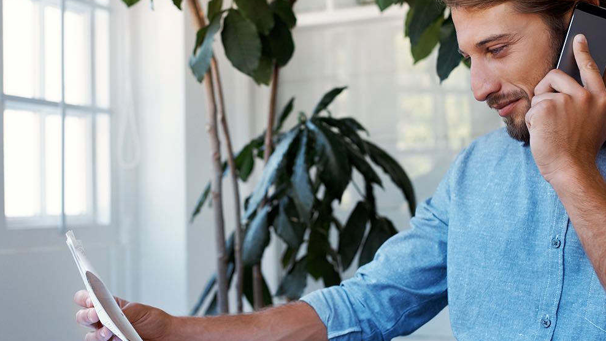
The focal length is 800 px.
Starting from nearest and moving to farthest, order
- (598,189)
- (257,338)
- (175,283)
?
(598,189) < (257,338) < (175,283)

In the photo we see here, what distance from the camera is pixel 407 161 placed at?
9.75ft

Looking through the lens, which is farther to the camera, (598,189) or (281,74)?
(281,74)

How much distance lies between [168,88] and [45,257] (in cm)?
78

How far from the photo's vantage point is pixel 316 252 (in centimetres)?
212

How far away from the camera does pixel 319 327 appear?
1.29m

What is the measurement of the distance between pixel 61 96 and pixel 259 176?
949 mm

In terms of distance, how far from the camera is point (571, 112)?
3.56 ft

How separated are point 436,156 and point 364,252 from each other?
0.88 m

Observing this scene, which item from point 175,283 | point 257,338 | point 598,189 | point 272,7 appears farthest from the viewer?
point 175,283

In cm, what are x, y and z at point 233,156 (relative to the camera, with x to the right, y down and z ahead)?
(-20, -4, 225)

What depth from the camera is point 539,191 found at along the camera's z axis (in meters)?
1.25

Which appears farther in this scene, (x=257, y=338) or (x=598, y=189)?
(x=257, y=338)

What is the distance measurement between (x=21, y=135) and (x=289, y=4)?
101 cm

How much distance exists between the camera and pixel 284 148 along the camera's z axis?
2033mm

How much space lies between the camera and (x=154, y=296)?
2.93 m

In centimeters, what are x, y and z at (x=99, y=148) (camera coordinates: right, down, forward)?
(-73, -8, 287)

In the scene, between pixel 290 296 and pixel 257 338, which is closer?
pixel 257 338

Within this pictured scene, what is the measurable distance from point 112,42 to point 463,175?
6.10 ft

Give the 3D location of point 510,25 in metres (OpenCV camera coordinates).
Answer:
(0.31, -0.22, 1.22)

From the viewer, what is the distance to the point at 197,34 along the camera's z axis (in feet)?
6.63

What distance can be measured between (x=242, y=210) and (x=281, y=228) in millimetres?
982

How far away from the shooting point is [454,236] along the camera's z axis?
133 centimetres
